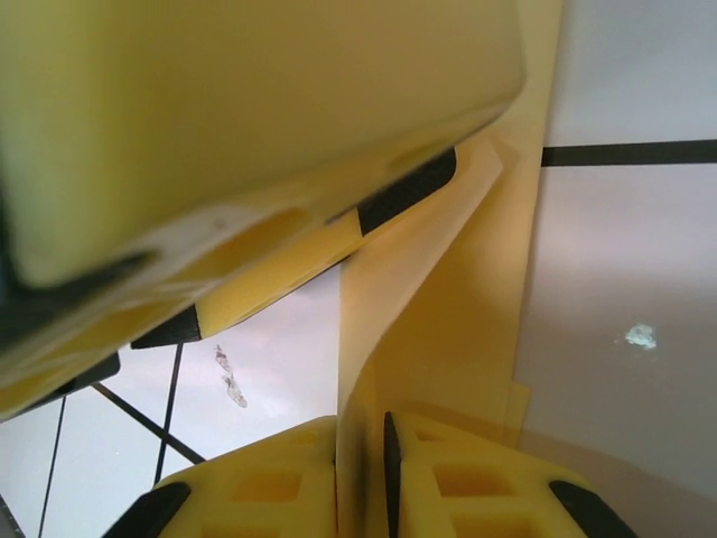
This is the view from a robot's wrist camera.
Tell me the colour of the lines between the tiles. The lines between the tiles are black or very dark.
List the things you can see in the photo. There are yellow gripper parts with black pads, a thin, folded yellowish sheet, and a pale tiled surface with dark lines.
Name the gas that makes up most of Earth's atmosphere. Nitrogen
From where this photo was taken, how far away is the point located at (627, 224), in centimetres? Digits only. 7.8
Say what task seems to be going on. Gripping or folding a thin sheet
